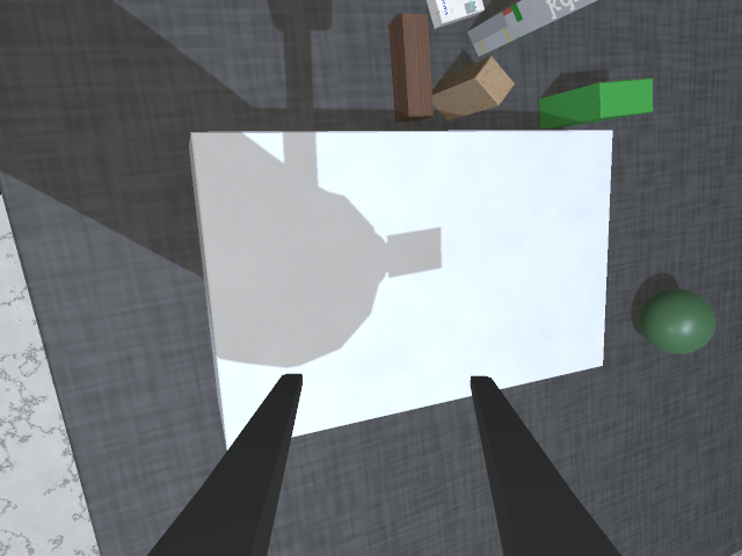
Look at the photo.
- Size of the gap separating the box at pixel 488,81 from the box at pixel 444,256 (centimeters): 1.5 centimetres
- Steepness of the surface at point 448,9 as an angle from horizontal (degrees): 0 deg
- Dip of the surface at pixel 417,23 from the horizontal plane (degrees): 0 deg
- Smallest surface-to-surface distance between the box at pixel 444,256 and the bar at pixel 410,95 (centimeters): 1.4 centimetres
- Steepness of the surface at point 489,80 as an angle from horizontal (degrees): 1 deg
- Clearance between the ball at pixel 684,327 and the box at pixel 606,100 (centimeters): 15.6 centimetres
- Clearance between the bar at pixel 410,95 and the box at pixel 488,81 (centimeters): 0.7 centimetres
